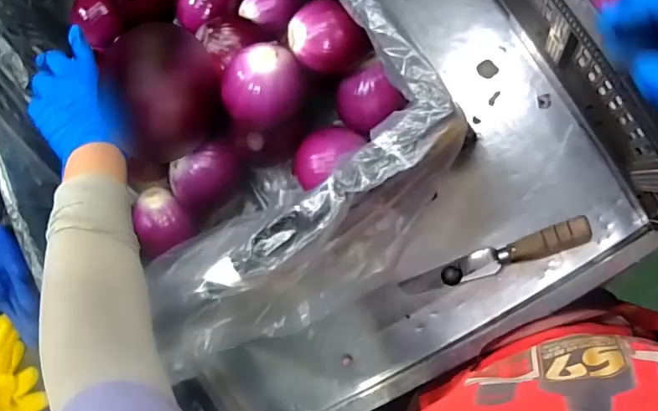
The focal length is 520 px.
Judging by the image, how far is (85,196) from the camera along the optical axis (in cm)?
38.5

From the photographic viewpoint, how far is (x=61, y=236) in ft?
1.17

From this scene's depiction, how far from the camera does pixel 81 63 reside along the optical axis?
0.47 m

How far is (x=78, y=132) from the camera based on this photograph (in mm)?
458

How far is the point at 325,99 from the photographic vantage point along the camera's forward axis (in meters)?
0.53
